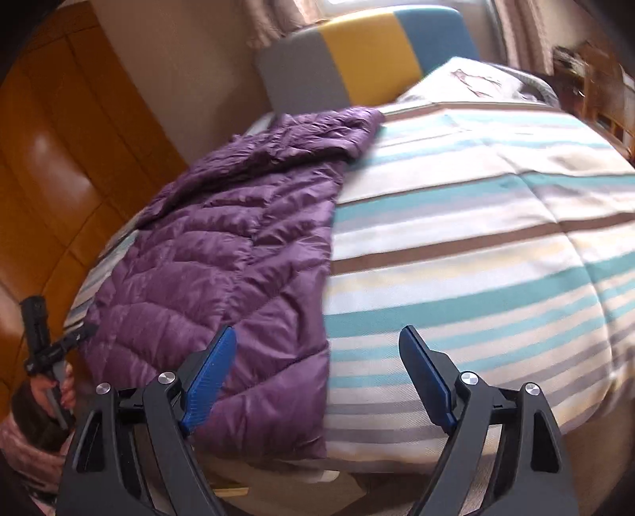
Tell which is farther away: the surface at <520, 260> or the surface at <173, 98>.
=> The surface at <173, 98>
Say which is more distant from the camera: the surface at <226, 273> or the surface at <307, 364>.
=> The surface at <226, 273>
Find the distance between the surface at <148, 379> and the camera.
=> 16.4 cm
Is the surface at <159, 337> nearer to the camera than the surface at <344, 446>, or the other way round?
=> The surface at <344, 446>
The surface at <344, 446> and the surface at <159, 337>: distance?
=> 17.8 cm
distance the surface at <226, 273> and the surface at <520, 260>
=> 24.9 cm
